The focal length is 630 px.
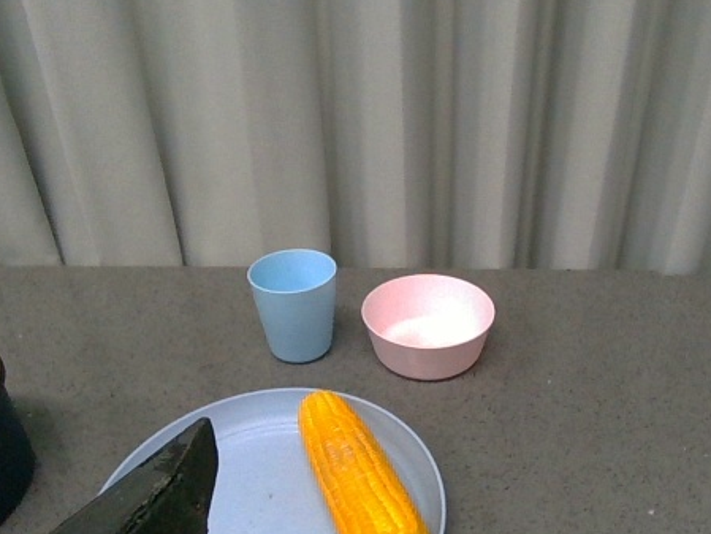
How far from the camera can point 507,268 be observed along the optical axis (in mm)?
734

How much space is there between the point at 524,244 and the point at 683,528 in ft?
1.311

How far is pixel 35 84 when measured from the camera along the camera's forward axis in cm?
68.4

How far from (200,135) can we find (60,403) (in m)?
0.301

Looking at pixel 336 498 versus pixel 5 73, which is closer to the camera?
pixel 336 498

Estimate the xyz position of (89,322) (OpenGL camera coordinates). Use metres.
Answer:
(-0.268, -0.057, -0.661)

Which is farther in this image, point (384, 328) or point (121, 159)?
point (121, 159)

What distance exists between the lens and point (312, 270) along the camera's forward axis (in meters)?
0.600

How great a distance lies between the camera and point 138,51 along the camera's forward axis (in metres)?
0.658

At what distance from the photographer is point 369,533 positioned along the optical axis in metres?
0.356

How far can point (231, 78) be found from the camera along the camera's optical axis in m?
0.646

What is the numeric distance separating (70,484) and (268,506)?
153 mm

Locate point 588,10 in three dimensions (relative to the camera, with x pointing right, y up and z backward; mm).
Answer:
(227, 250, -604)

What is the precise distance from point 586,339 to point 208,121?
17.47 inches

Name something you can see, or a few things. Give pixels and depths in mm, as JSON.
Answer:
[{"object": "corn", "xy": [361, 484], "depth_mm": 383}]

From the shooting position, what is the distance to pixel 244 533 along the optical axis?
412 millimetres

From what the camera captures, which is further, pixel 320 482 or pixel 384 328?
pixel 384 328

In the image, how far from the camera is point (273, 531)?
41.1cm
